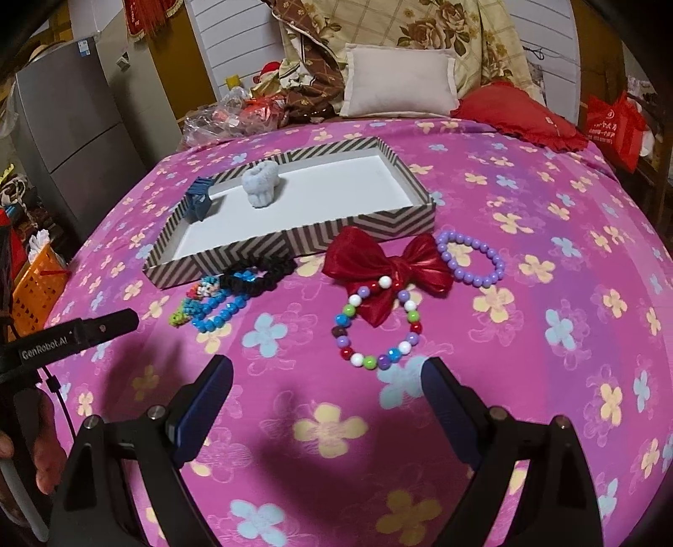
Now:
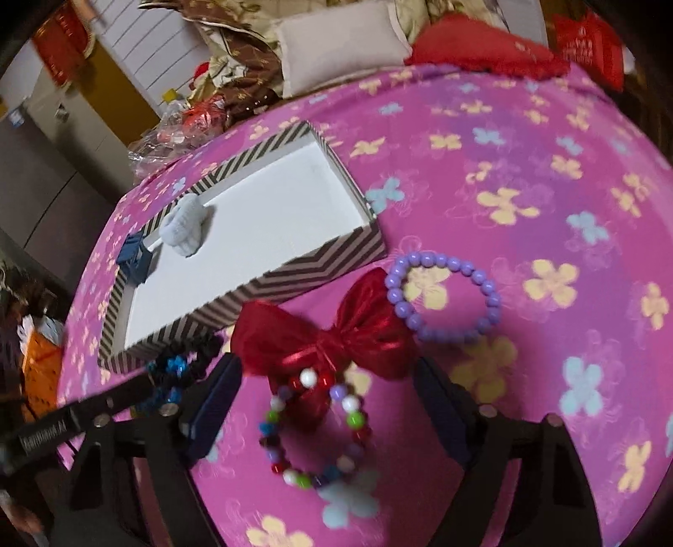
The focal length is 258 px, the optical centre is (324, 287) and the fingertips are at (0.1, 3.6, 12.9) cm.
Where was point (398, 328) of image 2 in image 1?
[443, 267]
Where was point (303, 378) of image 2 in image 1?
[382, 281]
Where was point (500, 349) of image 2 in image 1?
[503, 294]
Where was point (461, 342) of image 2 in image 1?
[479, 285]
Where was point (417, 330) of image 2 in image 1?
[454, 270]
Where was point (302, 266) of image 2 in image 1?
[384, 218]
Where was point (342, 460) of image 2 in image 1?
[402, 344]
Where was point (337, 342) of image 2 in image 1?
[407, 265]
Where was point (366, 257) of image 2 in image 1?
[422, 227]
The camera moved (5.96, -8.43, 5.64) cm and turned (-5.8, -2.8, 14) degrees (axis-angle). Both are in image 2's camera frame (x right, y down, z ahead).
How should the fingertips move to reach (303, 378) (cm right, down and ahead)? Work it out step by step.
In image 1: (382, 281)
Lens distortion: small
Without the rotation = (382, 281) rotated by (5.8, 2.8, -14) degrees = (389, 239)
Disparity in y = 239 − 378 = -139 px
Pixels from centre = 239 − 287 = -48 px
Depth = (focal length × move down − pixels from centre × move ahead) / disparity = (258 × (-8.43) − (-48) × 5.64) / (-139) = (-2174.94 − (-270.72)) / (-139) = -1904.22 / (-139) = 13.7 cm
Right of the camera ≈ -1.2 cm
Down from the camera ≈ 5.1 cm
Offset = (right, down, depth) − fingertips = (-1.2, 5.1, 13.7) − (0.1, 3.6, 12.9) = (-1.3, 1.5, 0.8) cm
Between the fingers? maybe
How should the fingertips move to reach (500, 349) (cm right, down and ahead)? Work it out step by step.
In image 1: (503, 294)
Lens distortion: too large to triangulate
Depth ≈ 11.5 cm
Right of the camera ≈ 9.7 cm
Down from the camera ≈ 3.4 cm
Offset = (right, down, depth) − fingertips = (9.7, 3.4, 11.5) − (0.1, 3.6, 12.9) = (9.6, -0.2, -1.4) cm
Between the fingers? no
